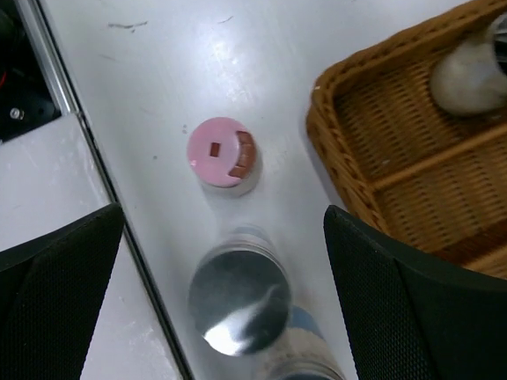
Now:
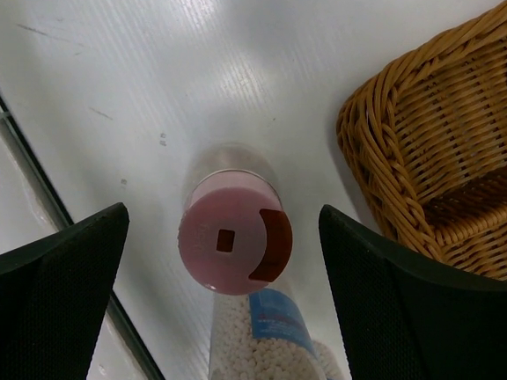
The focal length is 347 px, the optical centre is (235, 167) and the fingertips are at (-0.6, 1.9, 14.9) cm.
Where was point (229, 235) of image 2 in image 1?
[217, 146]
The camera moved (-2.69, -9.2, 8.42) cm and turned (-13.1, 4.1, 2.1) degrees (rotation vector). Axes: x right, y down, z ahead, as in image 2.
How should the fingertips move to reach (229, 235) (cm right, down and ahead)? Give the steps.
Match in image 1: (217, 146)
Lens distortion: small
Corrected for the turn = (217, 146) rotated by (13.1, -4.1, -2.1) degrees = (188, 65)
Parallax in y = 65 - 235 = -170 px
Pixels from centre = 65 - 167 = -102 px
Depth = (focal length * move down - pixels from centre * move ahead) / parallax = (347 * (-9.2) - (-102) * 8.42) / (-170) = (-3192.4 - (-858.84)) / (-170) = -2333.56 / (-170) = 13.7 cm
Right of the camera = (x - centre x) * depth / focal length = (229 - 235) * 13.7 / 347 = -0.2 cm
Down from the camera = (y - centre y) * depth / focal length = (235 - 167) * 13.7 / 347 = 2.7 cm
From the fingertips = (right, down, depth) - fingertips = (-0.2, 2.7, 13.7) - (-0.6, 1.9, 14.9) = (0.4, 0.8, -1.2) cm
Between the fingers? yes
